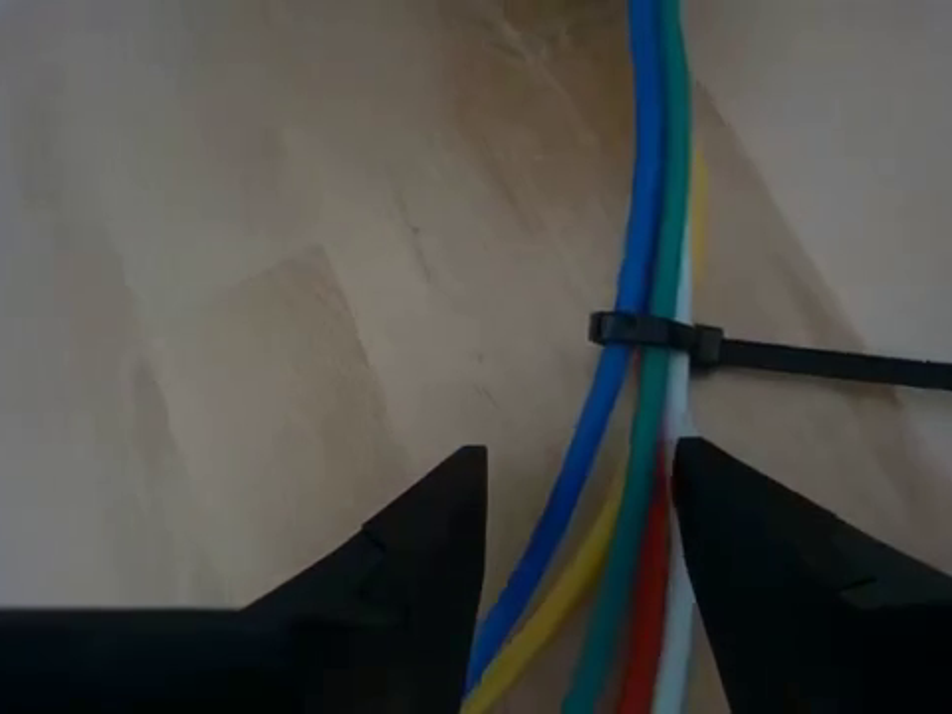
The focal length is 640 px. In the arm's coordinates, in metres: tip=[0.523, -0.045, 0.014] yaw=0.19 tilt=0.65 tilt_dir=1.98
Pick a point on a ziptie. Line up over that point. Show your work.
Ziptie: at (657, 336)
Going straight down, the gripper lands at: (579, 476)
Error right in the image: about 0.015 m
Error up in the image: about 0.023 m
Image right, in the arm's axes = (cos(yaw), sin(yaw)) = (cos(0.19), sin(0.19)) = (0.982, 0.189)
Image up, in the arm's axes = (-sin(yaw), cos(yaw)) = (-0.189, 0.982)
Move = error right * image right + error up * image up = 0.015 * (0.982, 0.189) + 0.023 * (-0.189, 0.982) = (0.010, 0.025) m
New position = tip + move = (0.523, -0.045) + (0.010, 0.025) = (0.533, -0.020) m
Distance to move = sqrt(0.010^2 + 0.025^2) = 0.027 m
Lined up before moving (within 0.02 m)? 0.027 >= 0.02, so no
